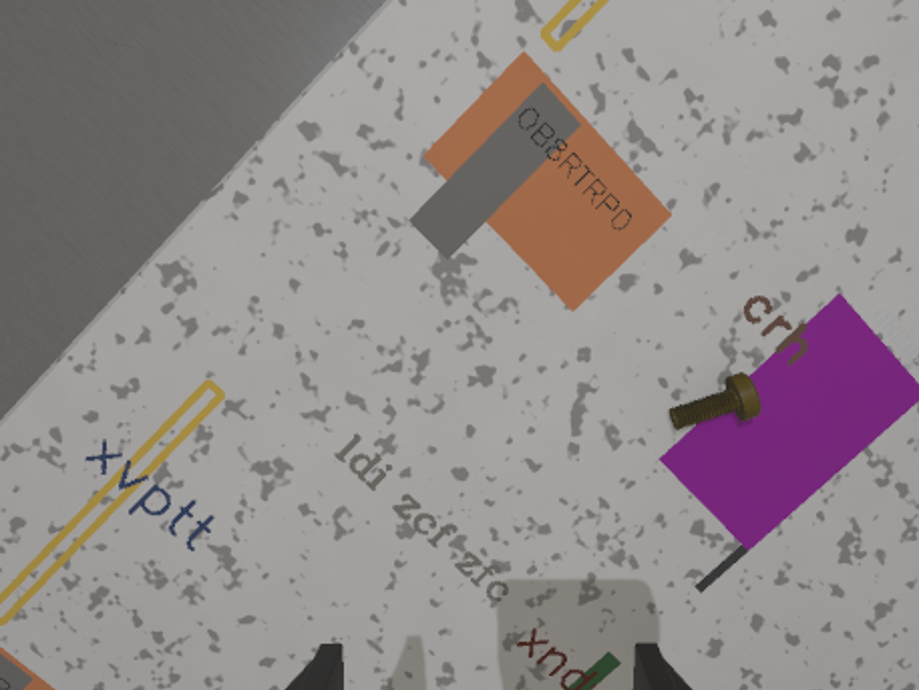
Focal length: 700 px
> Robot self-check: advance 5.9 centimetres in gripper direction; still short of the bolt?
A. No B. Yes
B
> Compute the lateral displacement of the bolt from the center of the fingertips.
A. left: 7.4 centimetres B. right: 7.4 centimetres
B
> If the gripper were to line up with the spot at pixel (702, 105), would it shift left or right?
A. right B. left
A
